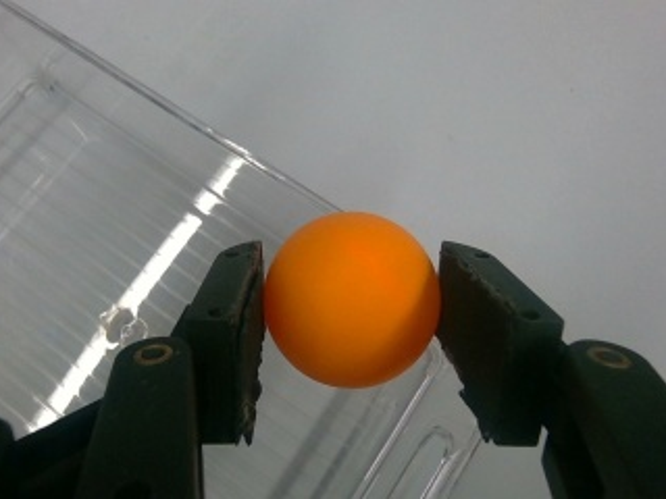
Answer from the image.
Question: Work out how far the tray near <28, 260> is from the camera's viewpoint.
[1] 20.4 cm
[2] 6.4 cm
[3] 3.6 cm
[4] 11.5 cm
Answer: 1

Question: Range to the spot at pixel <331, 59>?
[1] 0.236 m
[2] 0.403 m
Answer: 1

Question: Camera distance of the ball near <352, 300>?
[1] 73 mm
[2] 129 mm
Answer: 1

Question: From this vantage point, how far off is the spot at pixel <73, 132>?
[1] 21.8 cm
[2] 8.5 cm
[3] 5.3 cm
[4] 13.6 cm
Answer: 1

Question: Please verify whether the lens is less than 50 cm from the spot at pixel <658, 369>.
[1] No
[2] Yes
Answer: 2

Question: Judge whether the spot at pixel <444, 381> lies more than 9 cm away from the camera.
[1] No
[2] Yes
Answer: 2

